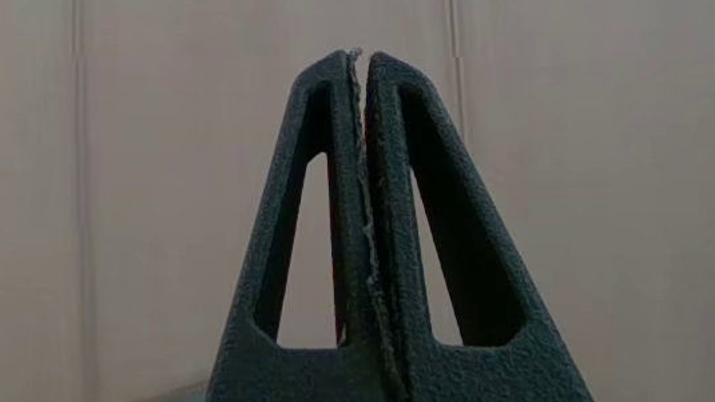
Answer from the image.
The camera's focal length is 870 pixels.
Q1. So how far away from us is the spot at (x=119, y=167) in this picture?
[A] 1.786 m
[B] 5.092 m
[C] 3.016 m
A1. [A]

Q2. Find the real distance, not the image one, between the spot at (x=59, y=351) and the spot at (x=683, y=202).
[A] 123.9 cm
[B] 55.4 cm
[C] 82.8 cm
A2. [A]

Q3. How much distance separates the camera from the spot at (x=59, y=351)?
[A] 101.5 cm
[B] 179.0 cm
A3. [B]

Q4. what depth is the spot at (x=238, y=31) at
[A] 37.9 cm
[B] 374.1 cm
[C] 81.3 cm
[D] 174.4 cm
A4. [D]

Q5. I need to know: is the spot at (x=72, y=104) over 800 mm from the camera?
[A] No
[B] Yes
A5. [B]

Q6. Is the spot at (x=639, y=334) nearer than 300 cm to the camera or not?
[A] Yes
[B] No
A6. [A]

